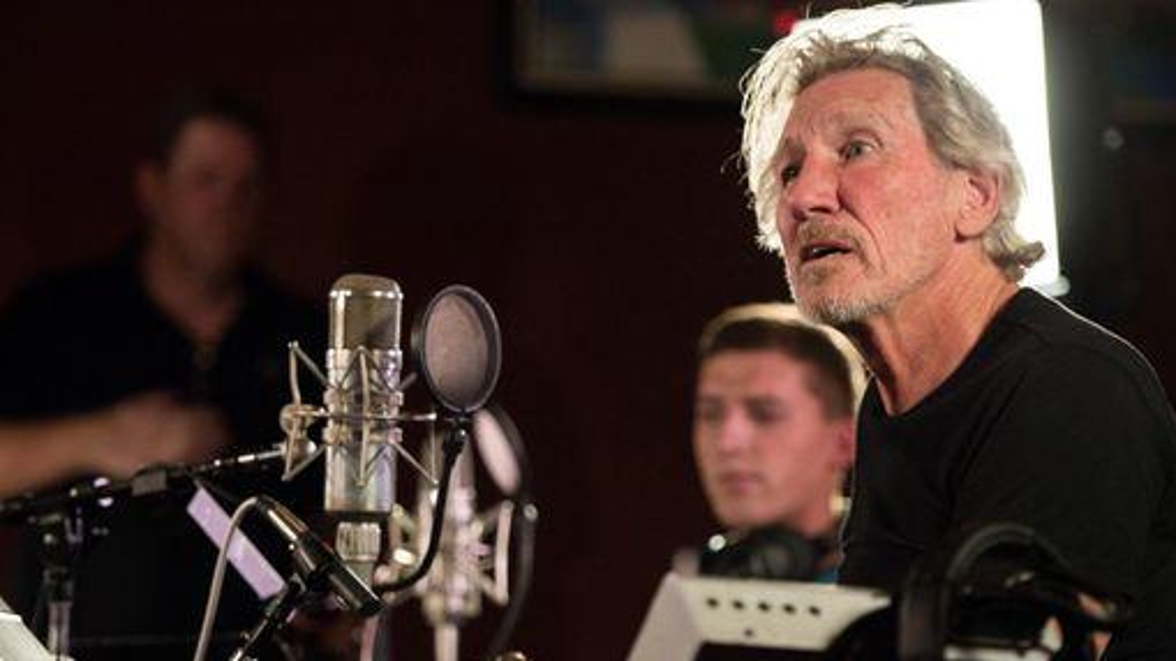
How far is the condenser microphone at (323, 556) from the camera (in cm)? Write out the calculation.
Opposite edges: (257, 499), (373, 615)
Physical size across the line of sight ≈ 17.2 cm
Size in the image = √((373 - 257)² + (615 - 499)²) = 164 px
Focal length ≈ 4470 px
Depth = focal length · physical size / size in the image = 4470 · 17.2 / 164 = 468.8 cm
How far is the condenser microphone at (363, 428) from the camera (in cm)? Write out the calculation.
Opposite edges: (367, 274), (367, 583)
Physical size across the line of sight ≈ 34.4 cm
Size in the image = 583 - 274 = 309 px
Depth = focal length · physical size / size in the image = 4470 · 34.4 / 309 = 497.6 cm
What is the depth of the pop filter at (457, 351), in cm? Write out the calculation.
Opposite edges: (457, 284), (457, 415)
Physical size across the line of sight ≈ 14.4 cm
Size in the image = 415 - 284 = 131 px
Depth = focal length · physical size / size in the image = 4470 · 14.4 / 131 = 491.4 cm
